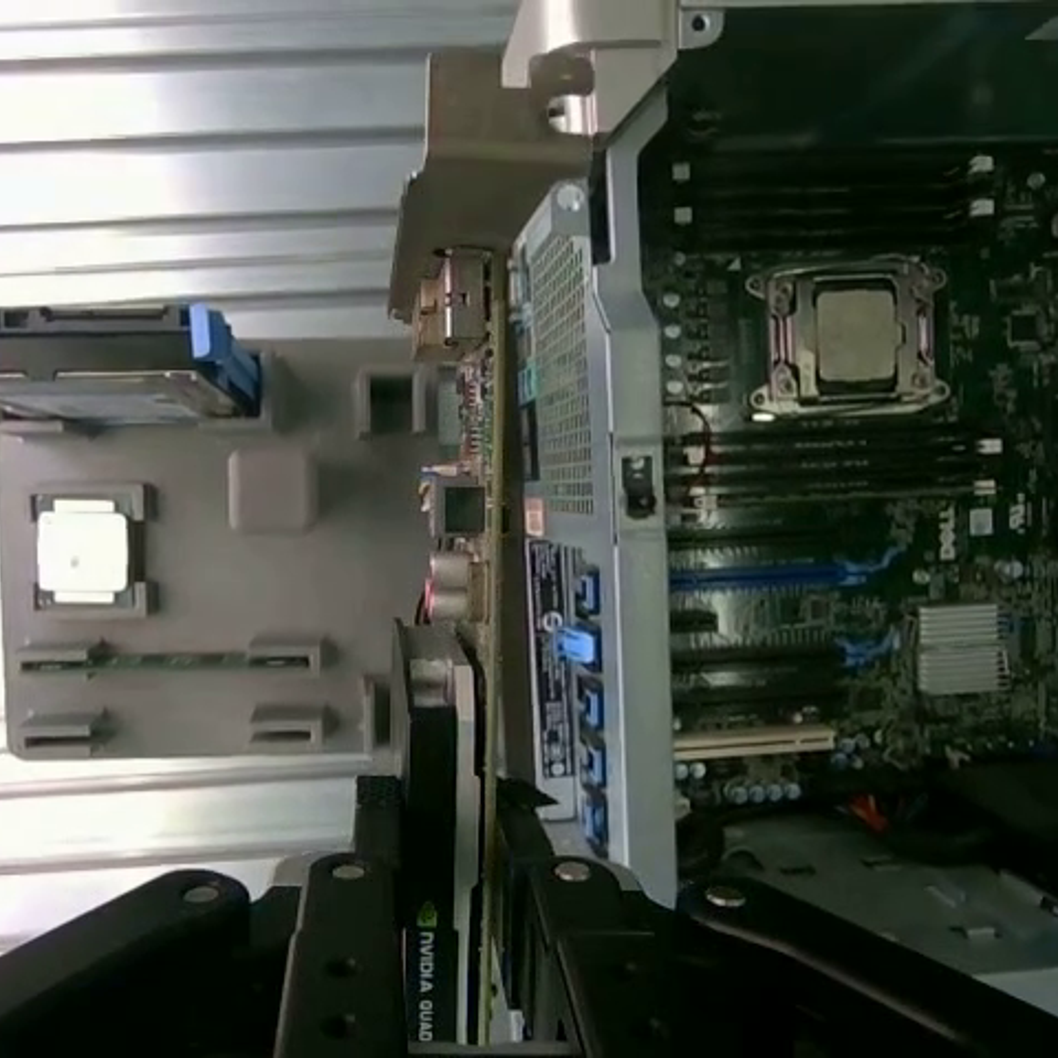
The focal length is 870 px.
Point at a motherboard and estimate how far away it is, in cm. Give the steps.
Position in the image: (884, 325)
Opposite edges: (876, 153), (876, 768)
Apparent span = 768 - 153 = 615 px
Actual span ≈ 30.7 cm
Distance from the camera = focal length · actual span / apparent span = 870 · 30.7 / 615 = 43.4 cm
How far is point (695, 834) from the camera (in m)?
0.39
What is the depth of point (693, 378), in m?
0.42
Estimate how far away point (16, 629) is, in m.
0.43
